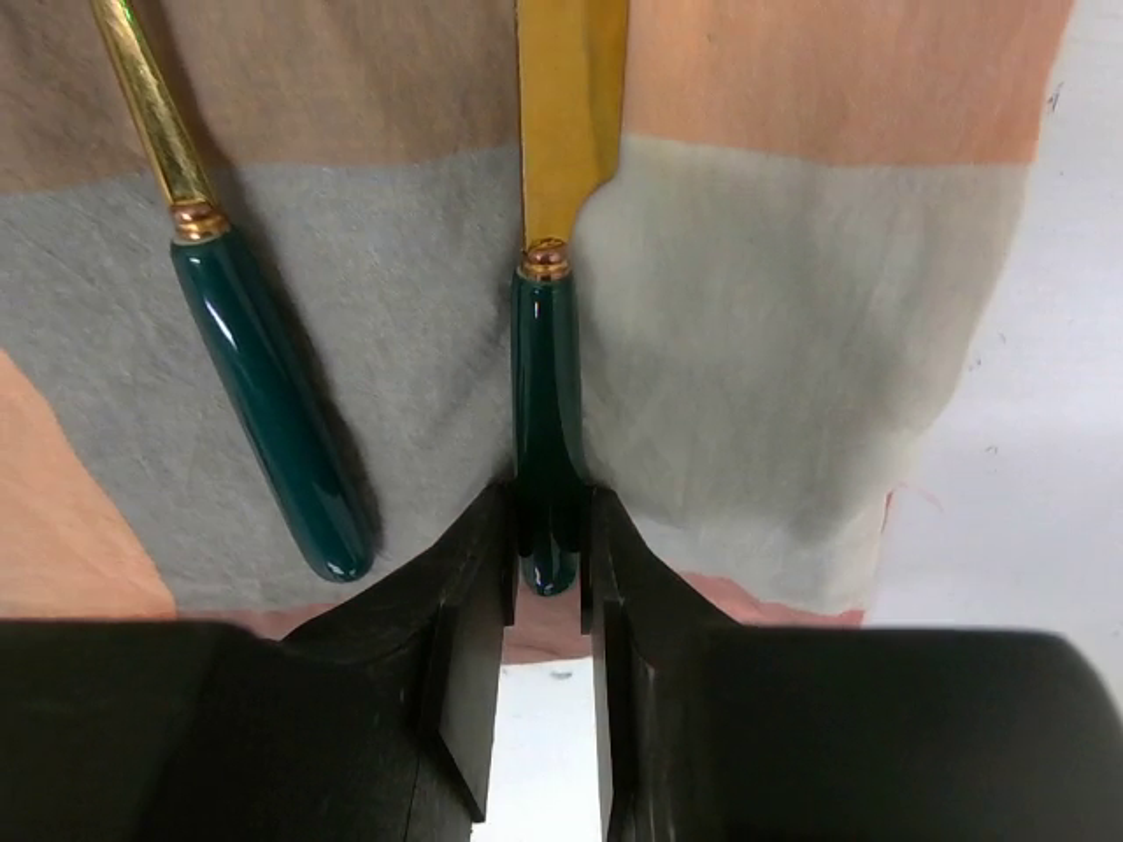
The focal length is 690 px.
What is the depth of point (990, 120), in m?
0.09
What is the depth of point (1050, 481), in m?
0.14
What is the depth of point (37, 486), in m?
0.14
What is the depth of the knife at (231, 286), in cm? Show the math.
Actual size ≈ 1.2 cm
Edges: (189, 305), (260, 274)
Size in the image = sqrt((260 - 189)^2 + (305 - 274)^2) = 77 px
Distance = focal length * actual size / size in the image = 690 * 1.2 / 77 = 10.8 cm
